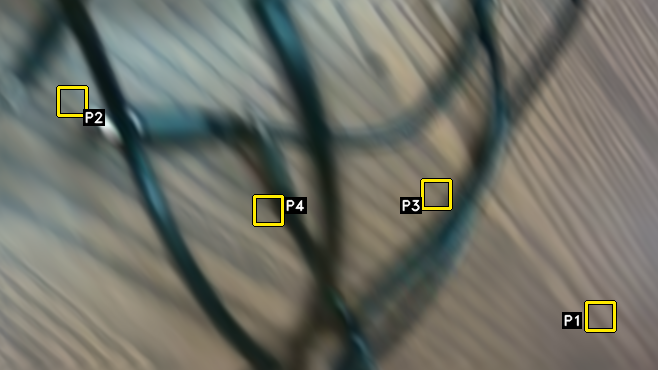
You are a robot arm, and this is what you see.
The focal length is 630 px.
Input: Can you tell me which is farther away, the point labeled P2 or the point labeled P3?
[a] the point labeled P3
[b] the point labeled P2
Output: a
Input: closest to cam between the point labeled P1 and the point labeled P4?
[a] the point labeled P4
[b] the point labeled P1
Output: a
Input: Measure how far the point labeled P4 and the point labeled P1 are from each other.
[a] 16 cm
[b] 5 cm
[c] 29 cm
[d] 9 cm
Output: a
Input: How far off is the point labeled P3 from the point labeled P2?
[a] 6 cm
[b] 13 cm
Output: b
